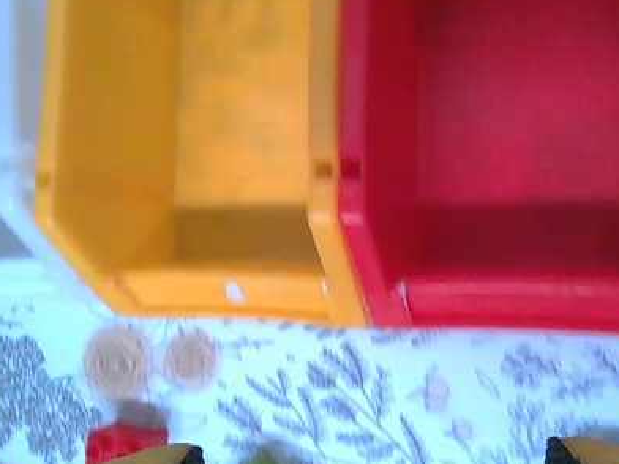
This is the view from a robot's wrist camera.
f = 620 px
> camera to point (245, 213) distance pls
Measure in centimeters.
about 29.6 cm
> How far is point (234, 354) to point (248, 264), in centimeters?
about 6.2 cm
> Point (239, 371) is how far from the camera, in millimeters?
about 295 mm
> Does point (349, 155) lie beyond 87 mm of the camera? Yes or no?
yes
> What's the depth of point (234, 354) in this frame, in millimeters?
about 297 mm
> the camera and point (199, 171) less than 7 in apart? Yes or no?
no
